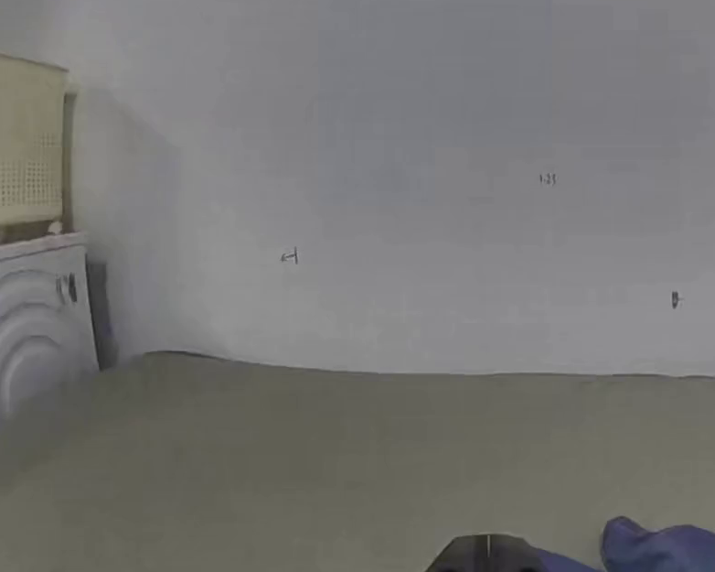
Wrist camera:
**Find out if point 95,51 is farther than 3 m from the camera**
Nope.

**Would point 707,324 be more than 0.6 m from the camera in this shot?**
Yep.

**Estimate the camera's range to point 422,299. I need it in metres.**
1.3

**What is the direct line distance between point 610,42 and point 137,315 in metres?**
1.5

**Point 610,42 vs point 137,315: is the first one nearer the camera?**
Yep.

